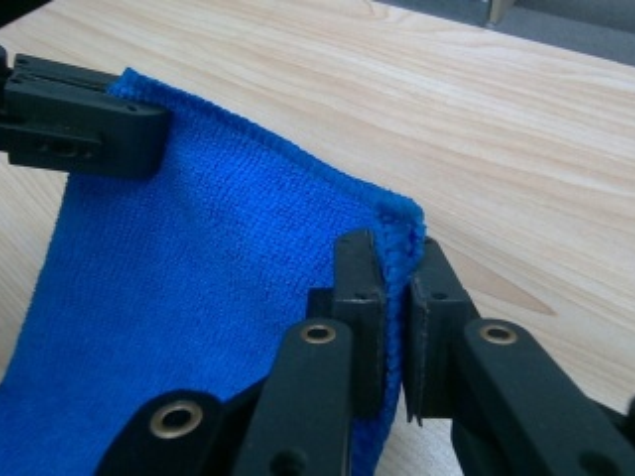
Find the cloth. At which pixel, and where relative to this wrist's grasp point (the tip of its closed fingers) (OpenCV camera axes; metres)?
[201,276], offset (-0.055, 0.005, 0.037)

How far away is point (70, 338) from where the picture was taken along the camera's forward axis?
0.166 meters

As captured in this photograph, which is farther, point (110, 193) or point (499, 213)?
point (499, 213)

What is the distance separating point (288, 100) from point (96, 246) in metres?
0.168

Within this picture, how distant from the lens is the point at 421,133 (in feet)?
0.811

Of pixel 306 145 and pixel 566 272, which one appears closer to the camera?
pixel 566 272

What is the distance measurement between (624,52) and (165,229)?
4.627ft

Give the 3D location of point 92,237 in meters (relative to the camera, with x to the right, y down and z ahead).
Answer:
(-0.078, 0.000, 0.154)

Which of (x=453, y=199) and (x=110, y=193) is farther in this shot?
(x=453, y=199)

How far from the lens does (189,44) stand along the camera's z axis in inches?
13.34

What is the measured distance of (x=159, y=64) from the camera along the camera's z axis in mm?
328

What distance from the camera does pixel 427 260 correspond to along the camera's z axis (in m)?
0.091

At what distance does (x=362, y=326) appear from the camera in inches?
2.95

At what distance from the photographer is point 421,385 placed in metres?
0.079

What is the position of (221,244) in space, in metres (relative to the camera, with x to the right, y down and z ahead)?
(-0.031, 0.002, 0.142)

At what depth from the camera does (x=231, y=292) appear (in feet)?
0.454

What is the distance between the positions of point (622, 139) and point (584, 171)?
35mm

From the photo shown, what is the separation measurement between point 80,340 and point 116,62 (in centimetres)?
25.3
